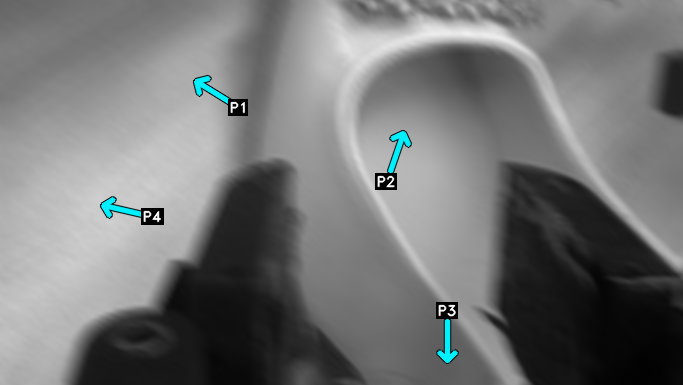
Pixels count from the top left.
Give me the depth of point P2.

19.9cm

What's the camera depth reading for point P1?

18.8cm

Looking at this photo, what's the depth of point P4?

16.6cm

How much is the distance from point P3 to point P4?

8.7cm

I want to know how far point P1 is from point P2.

5.8cm

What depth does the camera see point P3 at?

12.9cm

